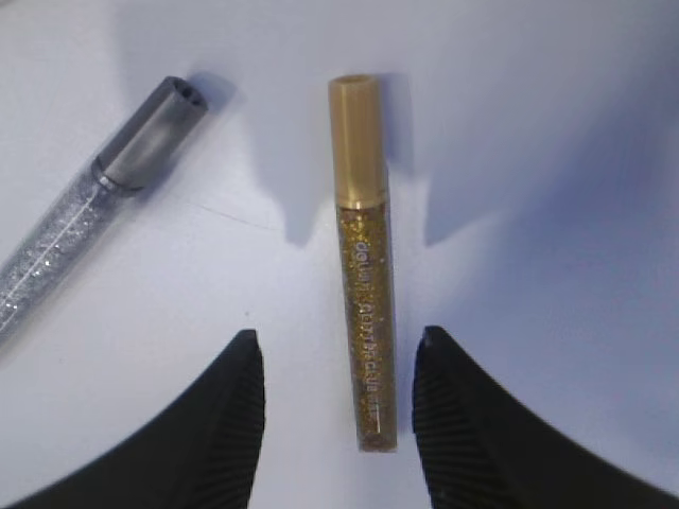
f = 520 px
By how much should the gripper move forward to bring its tips level with the gold glue pen?
(A) 3 cm
(B) 1 cm
Answer: A
